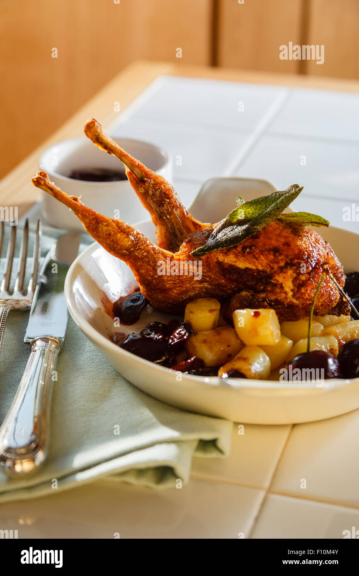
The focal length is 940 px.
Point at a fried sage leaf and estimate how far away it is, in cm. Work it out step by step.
Location: (248, 219)
Endpoints: (193, 255), (301, 187)
Size in the image = √((301 − 193)² + (255 − 187)²) = 128 px
True size ≈ 6.3 cm
Distance from the camera = focal length × true size ÷ size in the image = 940 × 6.3 ÷ 128 = 46.3 cm
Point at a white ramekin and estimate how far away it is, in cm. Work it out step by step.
Location: (97, 191)
Endpoints: (42, 193), (171, 167)
Size in the image = √((171 − 42)² + (193 − 167)²) = 132 px
True size ≈ 8.7 cm
Distance from the camera = focal length × true size ÷ size in the image = 940 × 8.7 ÷ 132 = 62.0 cm
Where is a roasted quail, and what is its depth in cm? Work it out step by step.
Location: (219, 270)
Endpoints: (32, 181), (348, 307)
Size in the image = √((348 − 32)² + (307 − 181)²) = 340 px
True size ≈ 17.4 cm
Distance from the camera = focal length × true size ÷ size in the image = 940 × 17.4 ÷ 340 = 48.1 cm
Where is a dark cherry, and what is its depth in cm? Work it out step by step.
Location: (313, 364)
Endpoints: (286, 369), (338, 364)
Size in the image = √((338 − 286)² + (369 − 364)²) = 52 px
True size ≈ 2.4 cm
Distance from the camera = focal length × true size ÷ size in the image = 940 × 2.4 ÷ 52 = 43.4 cm
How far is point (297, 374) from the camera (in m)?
0.43
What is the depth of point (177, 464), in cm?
40.7
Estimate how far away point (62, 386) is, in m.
0.46
